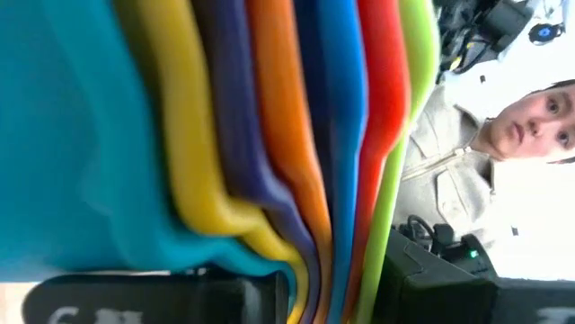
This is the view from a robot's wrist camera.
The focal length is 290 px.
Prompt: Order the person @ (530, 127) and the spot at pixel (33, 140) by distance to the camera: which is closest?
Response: The spot at pixel (33, 140).

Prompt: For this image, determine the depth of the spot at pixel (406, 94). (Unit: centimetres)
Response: 6.3 centimetres.

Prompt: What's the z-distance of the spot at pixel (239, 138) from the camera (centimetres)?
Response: 6.0 centimetres.

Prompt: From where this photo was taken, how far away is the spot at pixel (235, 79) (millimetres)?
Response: 58 millimetres.

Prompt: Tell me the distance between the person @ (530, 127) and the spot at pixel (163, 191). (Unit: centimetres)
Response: 65.2 centimetres.

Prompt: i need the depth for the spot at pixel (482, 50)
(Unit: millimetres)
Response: 514 millimetres.

